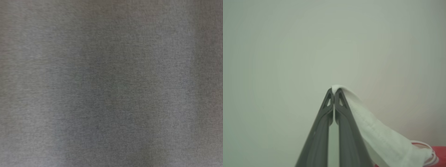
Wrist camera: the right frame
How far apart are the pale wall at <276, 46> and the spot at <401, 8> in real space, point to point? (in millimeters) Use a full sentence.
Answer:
A string stretched from the pale wall at <276, 46> to the spot at <401, 8> would measure 440 mm.
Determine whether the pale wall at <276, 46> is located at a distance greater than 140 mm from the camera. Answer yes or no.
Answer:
yes
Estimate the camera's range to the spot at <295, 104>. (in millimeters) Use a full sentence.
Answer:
Measured from the camera, the spot at <295, 104> is 269 mm away.
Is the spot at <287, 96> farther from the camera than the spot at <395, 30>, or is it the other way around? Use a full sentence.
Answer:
Comparing the spot at <287, 96> with the spot at <395, 30>, the object at greater depth is the spot at <395, 30>.
